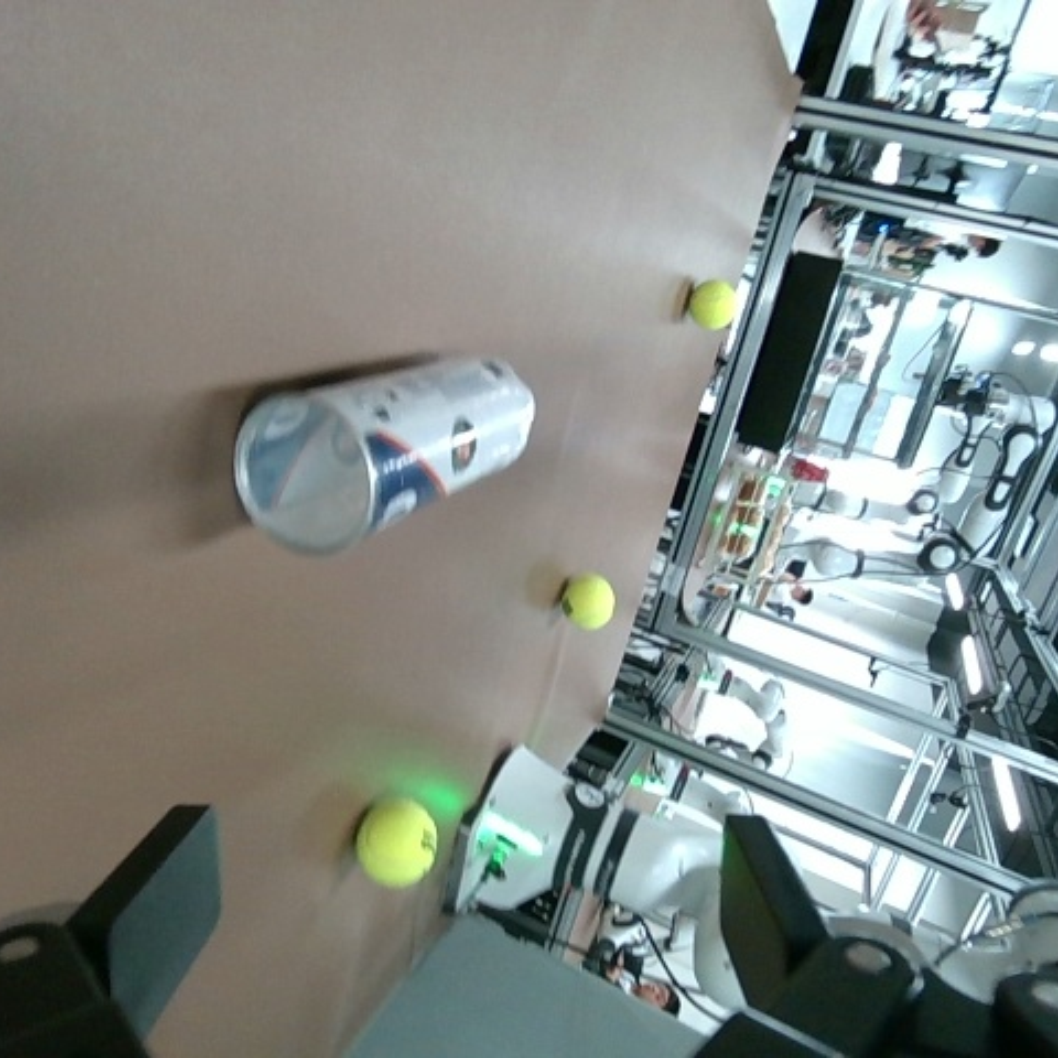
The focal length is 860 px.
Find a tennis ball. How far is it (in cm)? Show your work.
Location: (397, 838)
Edge pixels: (396, 799), (396, 887)
Span in the image = 887 − 799 = 88 px
Actual span ≈ 7.0 cm
Distance from the camera = focal length × actual span ÷ span in the image = 860 × 7.0 ÷ 88 = 68.4 cm
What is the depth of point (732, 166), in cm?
117.5
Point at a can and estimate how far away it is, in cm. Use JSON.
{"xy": [333, 461], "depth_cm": 39.2}
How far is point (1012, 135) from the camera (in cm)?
134.5
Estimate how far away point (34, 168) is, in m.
0.264
